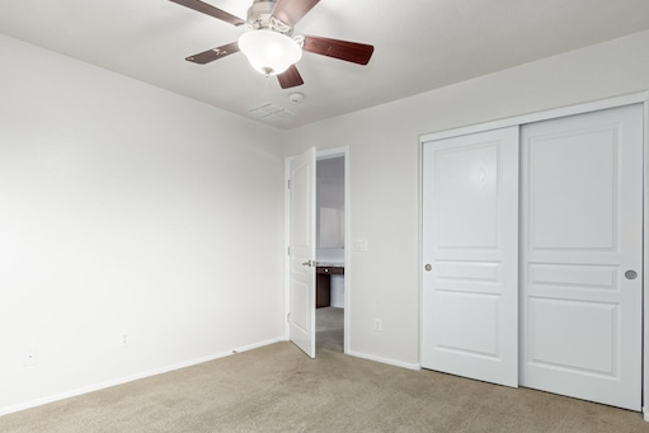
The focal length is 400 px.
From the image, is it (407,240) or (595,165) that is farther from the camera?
(407,240)

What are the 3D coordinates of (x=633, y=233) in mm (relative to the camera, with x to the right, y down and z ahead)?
(2047, 115, 2705)

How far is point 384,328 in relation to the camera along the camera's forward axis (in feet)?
12.4

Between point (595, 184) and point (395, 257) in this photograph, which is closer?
point (595, 184)

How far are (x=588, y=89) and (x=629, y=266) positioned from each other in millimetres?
1242

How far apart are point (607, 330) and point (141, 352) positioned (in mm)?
3546

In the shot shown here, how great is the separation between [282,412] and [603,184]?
269 cm

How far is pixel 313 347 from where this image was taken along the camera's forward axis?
12.5ft

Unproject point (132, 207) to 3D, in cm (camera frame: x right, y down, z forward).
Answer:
(-159, -7, 327)

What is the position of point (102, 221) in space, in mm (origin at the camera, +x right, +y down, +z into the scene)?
(-1742, 43, 3072)

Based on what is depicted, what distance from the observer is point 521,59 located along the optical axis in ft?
10.0

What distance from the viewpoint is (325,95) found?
12.1ft

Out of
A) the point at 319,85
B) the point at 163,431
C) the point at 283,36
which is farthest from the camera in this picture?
the point at 319,85

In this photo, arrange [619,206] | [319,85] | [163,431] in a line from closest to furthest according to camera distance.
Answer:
[163,431] < [619,206] < [319,85]

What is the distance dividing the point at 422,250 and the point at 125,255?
255 cm

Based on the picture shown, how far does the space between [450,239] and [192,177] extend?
2409mm

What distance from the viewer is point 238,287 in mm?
4093

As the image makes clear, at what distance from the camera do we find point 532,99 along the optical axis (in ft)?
10.2

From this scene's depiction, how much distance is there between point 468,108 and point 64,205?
3.25 meters

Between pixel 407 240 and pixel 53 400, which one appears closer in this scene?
pixel 53 400

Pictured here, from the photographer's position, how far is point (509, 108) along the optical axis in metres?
3.20

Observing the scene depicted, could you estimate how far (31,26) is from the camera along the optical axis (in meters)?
2.54

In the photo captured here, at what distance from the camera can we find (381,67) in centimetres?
314
